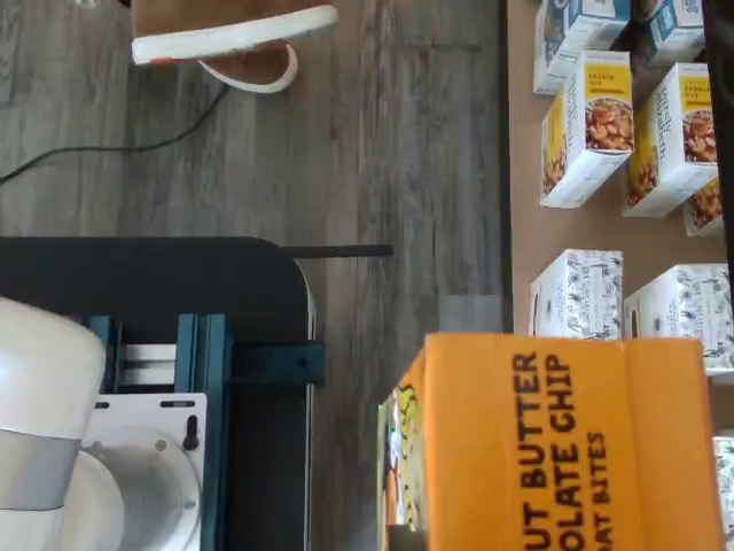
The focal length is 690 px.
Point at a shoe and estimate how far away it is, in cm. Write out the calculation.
Pixel: (172, 29)
Edge pixels: (133, 32), (310, 32)
Size in pixels = 310 − 133 = 177 px
Physical size ≈ 25.1 cm
Distance = focal length × physical size / size in pixels = 690 × 25.1 / 177 = 97.8 cm
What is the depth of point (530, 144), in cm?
103.9
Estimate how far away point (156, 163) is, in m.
1.108
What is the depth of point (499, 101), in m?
1.138
